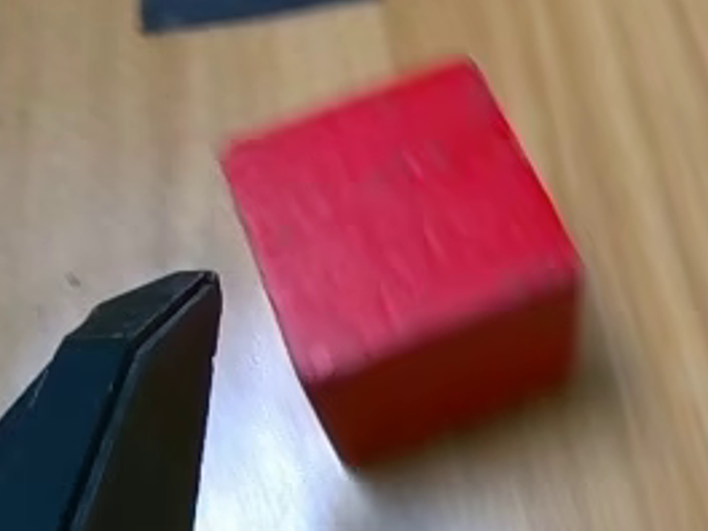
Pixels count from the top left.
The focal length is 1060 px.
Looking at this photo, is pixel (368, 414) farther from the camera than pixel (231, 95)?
Nope.
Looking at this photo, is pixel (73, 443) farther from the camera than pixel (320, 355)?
Nope.
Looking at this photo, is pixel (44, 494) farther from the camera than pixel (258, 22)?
Nope.
